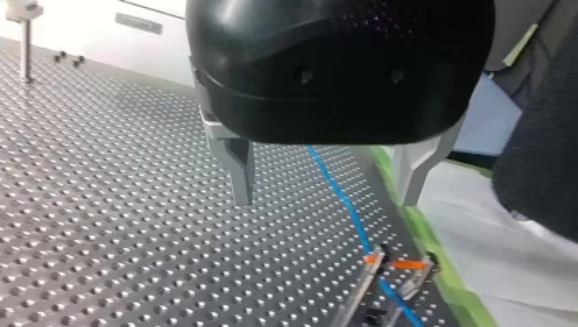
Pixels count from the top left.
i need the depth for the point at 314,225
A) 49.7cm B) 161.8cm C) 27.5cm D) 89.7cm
A
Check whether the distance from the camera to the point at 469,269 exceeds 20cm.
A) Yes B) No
A
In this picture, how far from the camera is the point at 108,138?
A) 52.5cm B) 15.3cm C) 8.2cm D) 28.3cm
A
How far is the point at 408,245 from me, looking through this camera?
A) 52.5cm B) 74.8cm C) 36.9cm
A
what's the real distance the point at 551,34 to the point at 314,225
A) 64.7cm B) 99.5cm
B
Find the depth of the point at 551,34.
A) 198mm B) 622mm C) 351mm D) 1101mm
D
